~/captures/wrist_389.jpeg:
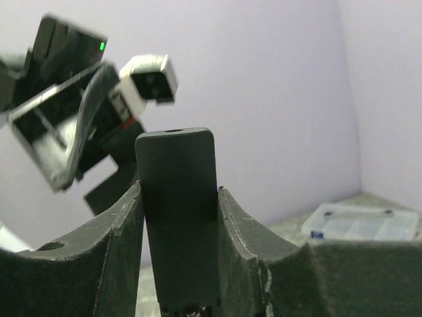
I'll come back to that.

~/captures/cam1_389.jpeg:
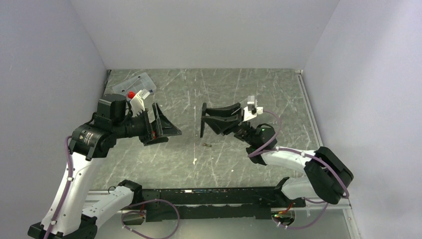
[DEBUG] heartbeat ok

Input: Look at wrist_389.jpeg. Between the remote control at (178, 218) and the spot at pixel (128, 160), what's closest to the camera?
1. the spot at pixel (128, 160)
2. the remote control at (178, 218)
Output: 2
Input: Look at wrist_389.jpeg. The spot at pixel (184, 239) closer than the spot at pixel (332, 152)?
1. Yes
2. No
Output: 1
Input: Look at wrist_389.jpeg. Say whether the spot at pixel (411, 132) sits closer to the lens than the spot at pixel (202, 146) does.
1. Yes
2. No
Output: 2
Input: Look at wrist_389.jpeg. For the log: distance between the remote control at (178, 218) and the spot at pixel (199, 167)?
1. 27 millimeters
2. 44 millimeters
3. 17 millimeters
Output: 1
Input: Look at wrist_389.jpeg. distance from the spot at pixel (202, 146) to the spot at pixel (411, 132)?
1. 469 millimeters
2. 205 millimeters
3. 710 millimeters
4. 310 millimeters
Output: 3
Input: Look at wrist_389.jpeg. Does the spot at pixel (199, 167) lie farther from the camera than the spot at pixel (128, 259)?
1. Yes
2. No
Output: 1
